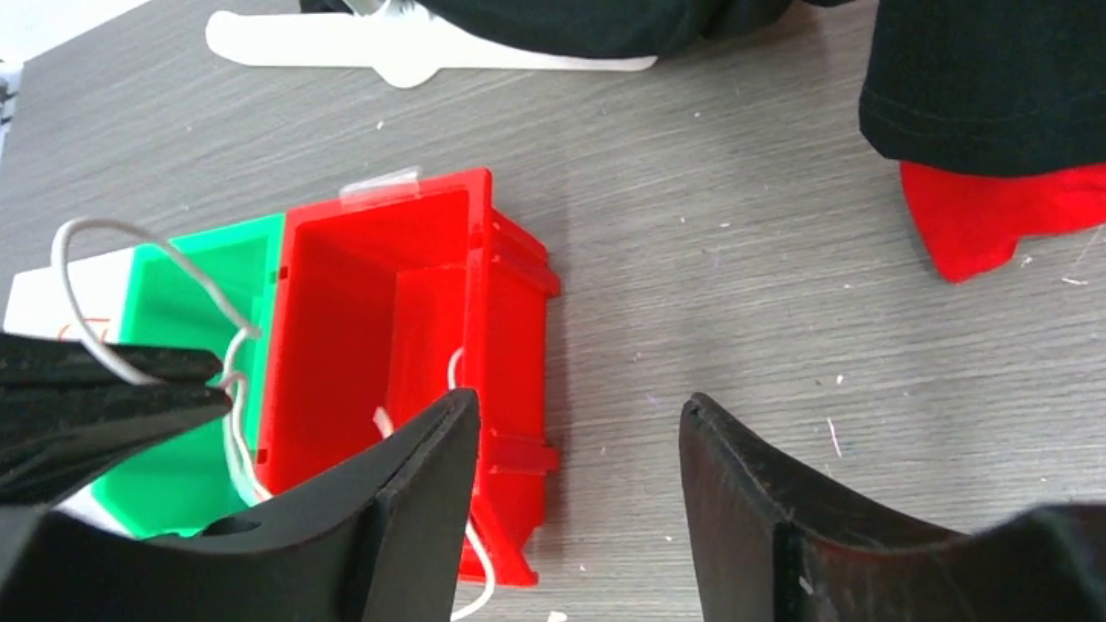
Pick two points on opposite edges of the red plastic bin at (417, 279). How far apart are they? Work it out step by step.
True span ≈ 13.1 cm
Edge pixels: (270, 351), (544, 383)
Apparent span = √((544 - 270)² + (383 - 351)²) = 276 px
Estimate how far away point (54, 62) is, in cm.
64.1
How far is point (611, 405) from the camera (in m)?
0.32
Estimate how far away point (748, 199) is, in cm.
32.0
